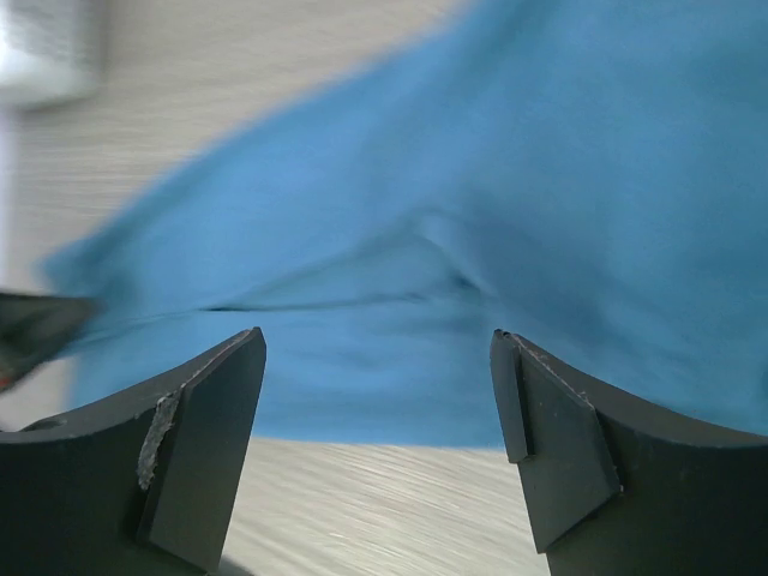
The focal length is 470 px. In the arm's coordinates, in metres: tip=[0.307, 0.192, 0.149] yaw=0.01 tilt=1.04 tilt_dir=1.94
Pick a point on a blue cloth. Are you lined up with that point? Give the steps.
Blue cloth: pixel (545, 174)
Where the gripper would land if it went straight down: (499, 334)
Gap right in the image ≈ 0.026 m
Gap up in the image ≈ 0.087 m
Image right, in the arm's axes = (cos(yaw), sin(yaw)) = (cos(0.01), sin(0.01)) = (1.000, 0.010)
Image up, in the arm's axes = (-sin(yaw), cos(yaw)) = (-0.010, 1.000)
Move = gap right × image right + gap up × image up = 0.026 × (1.000, 0.010) + 0.087 × (-0.010, 1.000) = (0.025, 0.087) m
New position = tip + move = (0.307, 0.192) + (0.025, 0.087) = (0.332, 0.279) m
Length of the move = √(0.025² + 0.087²) = 0.091 m
Lined up (within 0.02 m)? 0.091 ≥ 0.02, so no
